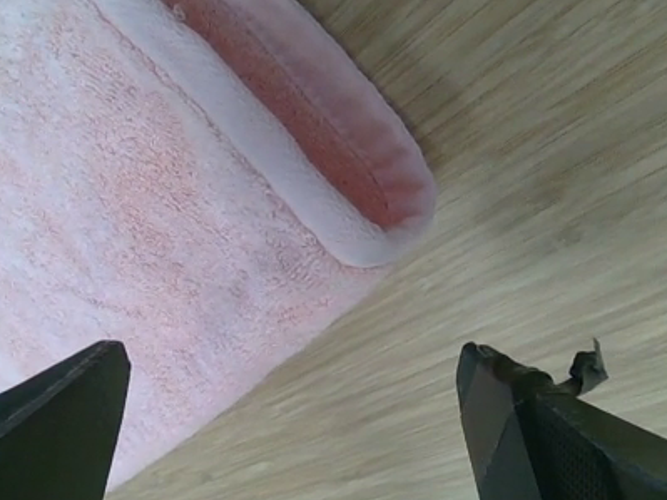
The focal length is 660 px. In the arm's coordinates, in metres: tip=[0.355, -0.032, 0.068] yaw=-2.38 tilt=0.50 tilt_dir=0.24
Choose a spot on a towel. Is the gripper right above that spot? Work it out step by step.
Towel: pixel (116, 142)
Going straight down, the gripper lands at: (353, 267)
Offset right in the picture ≈ -0.078 m
Offset up in the picture ≈ 0.020 m
Picture right, in the arm's axes = (cos(yaw), sin(yaw)) = (cos(-2.38), sin(-2.38)) = (-0.724, -0.690)
Picture up, in the arm's axes = (-sin(yaw), cos(yaw)) = (0.690, -0.724)
Move = offset right × picture right + offset up × picture up = -0.078 × (-0.724, -0.690) + 0.020 × (0.690, -0.724) = (0.070, 0.039) m
New position = tip + move = (0.355, -0.032) + (0.070, 0.039) = (0.425, 0.007) m
Length of the move = √(0.070² + 0.039²) = 0.080 m
Lined up (within 0.02 m)? 0.080 ≥ 0.02, so no
